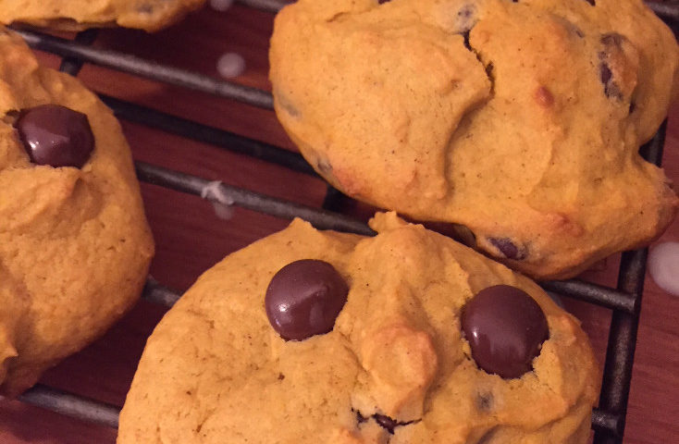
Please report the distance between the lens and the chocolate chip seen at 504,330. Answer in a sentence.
Seen from the camera, the chocolate chip seen at 504,330 lies at a depth of 11.5 cm.
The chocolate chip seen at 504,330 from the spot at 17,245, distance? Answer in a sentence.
The chocolate chip seen at 504,330 and the spot at 17,245 sit about 5.9 cm from each other.
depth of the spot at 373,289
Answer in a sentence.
The camera sees the spot at 373,289 at a depth of 12.1 cm.
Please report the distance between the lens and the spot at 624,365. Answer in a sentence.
In camera coordinates, the spot at 624,365 has a depth of 12.9 cm.
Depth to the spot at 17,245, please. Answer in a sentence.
Measured from the camera, the spot at 17,245 is 12.6 cm away.
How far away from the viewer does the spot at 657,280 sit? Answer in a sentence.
From the lens, the spot at 657,280 is about 15.2 cm away.
